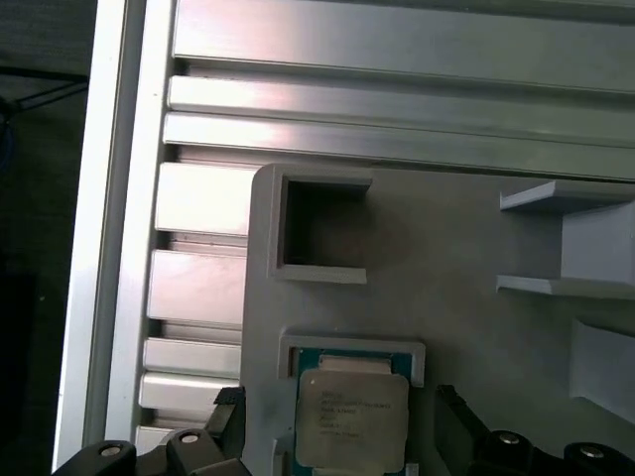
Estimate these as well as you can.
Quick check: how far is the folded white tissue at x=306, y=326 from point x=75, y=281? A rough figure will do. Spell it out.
Can't see any folded white tissue
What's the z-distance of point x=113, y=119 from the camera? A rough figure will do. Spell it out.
Eighteen centimetres
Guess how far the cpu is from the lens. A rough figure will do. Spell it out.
Fifteen centimetres
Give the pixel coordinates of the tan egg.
No tan egg in view
